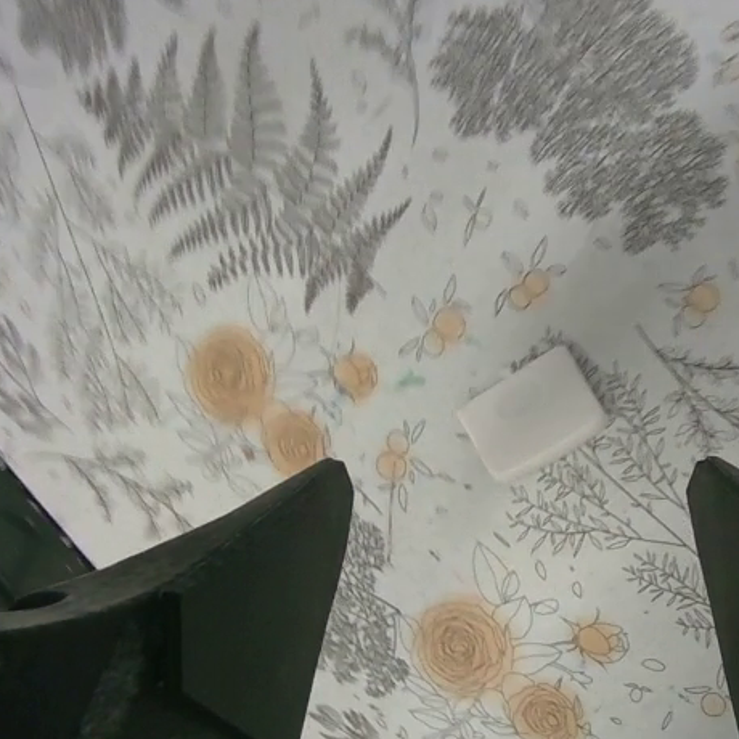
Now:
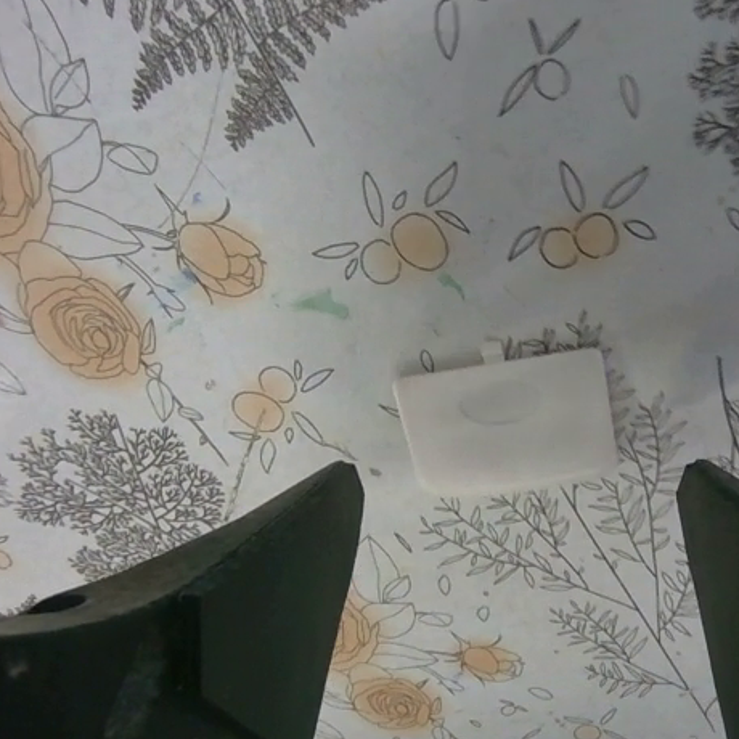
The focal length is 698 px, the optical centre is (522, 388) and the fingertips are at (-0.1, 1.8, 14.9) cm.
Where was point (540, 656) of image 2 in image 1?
[636, 621]
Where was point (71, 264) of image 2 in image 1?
[285, 406]
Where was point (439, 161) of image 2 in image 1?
[445, 277]
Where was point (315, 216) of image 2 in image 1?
[394, 331]
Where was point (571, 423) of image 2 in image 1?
[563, 395]
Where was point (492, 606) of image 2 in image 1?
[581, 579]
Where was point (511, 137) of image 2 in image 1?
[474, 252]
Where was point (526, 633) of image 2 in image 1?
[615, 600]
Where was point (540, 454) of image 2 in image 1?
[552, 425]
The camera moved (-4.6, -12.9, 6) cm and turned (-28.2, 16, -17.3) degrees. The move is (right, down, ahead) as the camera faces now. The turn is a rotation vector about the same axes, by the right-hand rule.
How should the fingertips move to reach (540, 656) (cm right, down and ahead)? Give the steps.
Match in image 1: (636, 621)
Lens distortion: small
Corrected for the turn = (636, 621) rotated by (28.2, -16, 17.3) degrees = (418, 264)
Shift in y = 264 - 656 = -392 px
Pixels from centre = 264 - 388 = -124 px
Depth = (focal length · move down - pixels from centre · move ahead) / shift = (698 · (-12.9) - (-124) · 6) / (-392) = (-9004.2 - (-744)) / (-392) = -8260.2 / (-392) = 21.1 cm
Right of the camera = (x - centre x) · depth / focal length = (540 - 522) · 21.1 / 698 = 0.5 cm
Down from the camera = (y - centre y) · depth / focal length = (656 - 388) · 21.1 / 698 = 8.1 cm
Offset = (right, down, depth) - fingertips = (0.5, 8.1, 21.1) - (-0.1, 1.8, 14.9) = (0.6, 6.3, 6.2) cm
Is that point where the fingertips would close? no
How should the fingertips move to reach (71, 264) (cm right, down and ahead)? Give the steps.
Match in image 1: (285, 406)
Lens distortion: small
Corrected for the turn = (285, 406) rotated by (28.2, -16, 17.3) degrees = (44, -130)
Shift in y = -130 - 264 = -394 px
Pixels from centre = -130 - 388 = -518 px
Depth = (focal length · move down - pixels from centre · move ahead) / shift = (698 · (-12.9) - (-518) · 6) / (-394) = (-9004.2 - (-3108)) / (-394) = -5896.2 / (-394) = 15.0 cm
Right of the camera ≈ -9.9 cm
Down from the camera ≈ -2.7 cm
Offset = (right, down, depth) - fingertips = (-9.9, -2.7, 15.0) - (-0.1, 1.8, 14.9) = (-9.8, -4.5, 0.1) cm
Is that point where the fingertips would close? no
